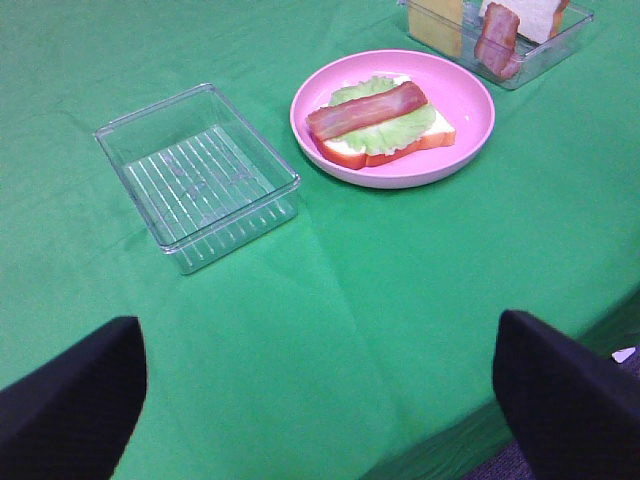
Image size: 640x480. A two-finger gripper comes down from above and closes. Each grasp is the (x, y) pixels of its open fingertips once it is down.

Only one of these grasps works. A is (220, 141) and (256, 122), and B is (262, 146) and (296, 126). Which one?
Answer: A

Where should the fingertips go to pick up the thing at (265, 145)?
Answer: [[234, 164], [279, 142]]

